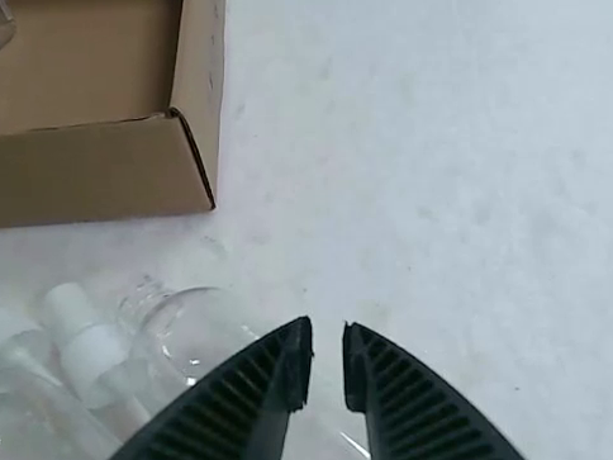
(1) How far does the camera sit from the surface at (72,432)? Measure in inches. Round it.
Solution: 7 inches
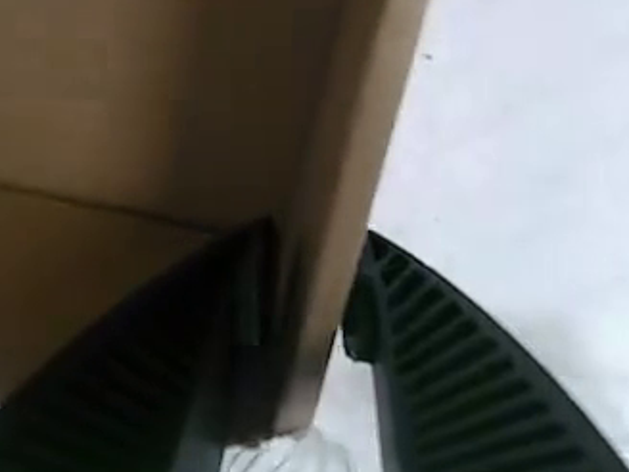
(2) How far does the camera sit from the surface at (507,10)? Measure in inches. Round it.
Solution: 6 inches
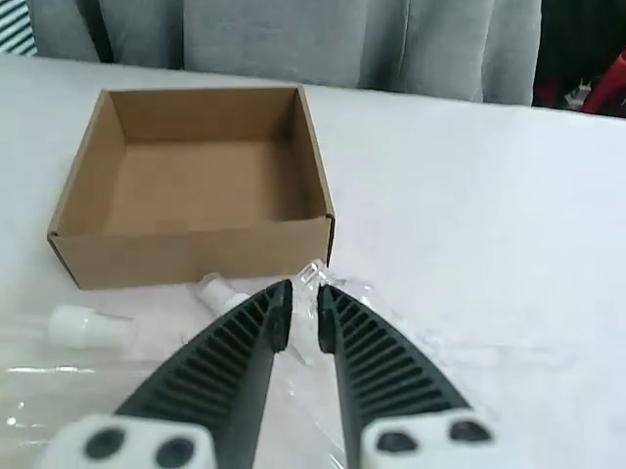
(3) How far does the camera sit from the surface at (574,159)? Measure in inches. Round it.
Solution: 16 inches
